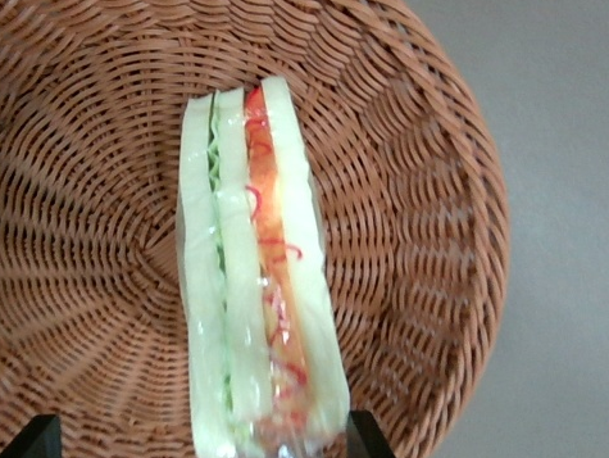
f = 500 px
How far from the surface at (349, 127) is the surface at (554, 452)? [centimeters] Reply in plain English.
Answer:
A straight line from the surface at (554, 452) to the surface at (349, 127) would be 23.6 centimeters long.
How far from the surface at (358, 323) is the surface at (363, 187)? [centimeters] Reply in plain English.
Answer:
A straight line from the surface at (363, 187) to the surface at (358, 323) would be 7.2 centimeters long.
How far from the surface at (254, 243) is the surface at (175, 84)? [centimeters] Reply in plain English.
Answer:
A straight line from the surface at (175, 84) to the surface at (254, 243) would be 11.0 centimeters long.
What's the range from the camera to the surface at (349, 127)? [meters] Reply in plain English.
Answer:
The surface at (349, 127) has a depth from the camera of 0.246 meters.
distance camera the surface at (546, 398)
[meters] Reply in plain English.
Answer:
The surface at (546, 398) has a depth from the camera of 0.304 meters.
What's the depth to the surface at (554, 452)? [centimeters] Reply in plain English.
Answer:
From the lens, the surface at (554, 452) is about 31.2 centimeters away.
